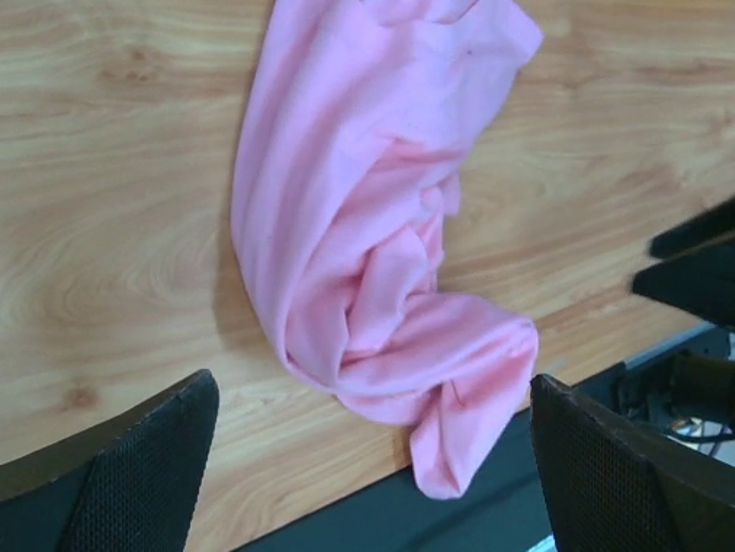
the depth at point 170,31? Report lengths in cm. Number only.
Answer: 30.4
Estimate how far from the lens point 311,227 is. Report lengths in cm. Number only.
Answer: 29.4
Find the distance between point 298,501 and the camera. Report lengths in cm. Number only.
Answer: 35.0
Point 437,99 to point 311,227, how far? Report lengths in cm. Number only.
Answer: 12.0
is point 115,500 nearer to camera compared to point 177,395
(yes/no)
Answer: Yes
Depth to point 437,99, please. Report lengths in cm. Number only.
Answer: 34.6
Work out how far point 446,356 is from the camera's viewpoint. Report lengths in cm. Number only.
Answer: 32.8
